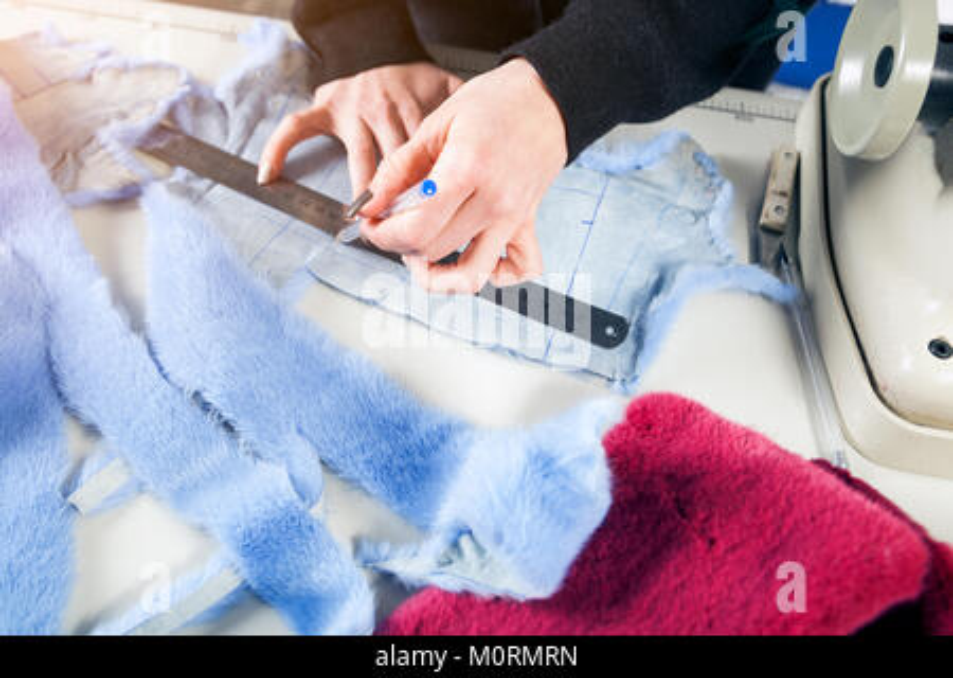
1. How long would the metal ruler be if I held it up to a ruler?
0.312 meters.
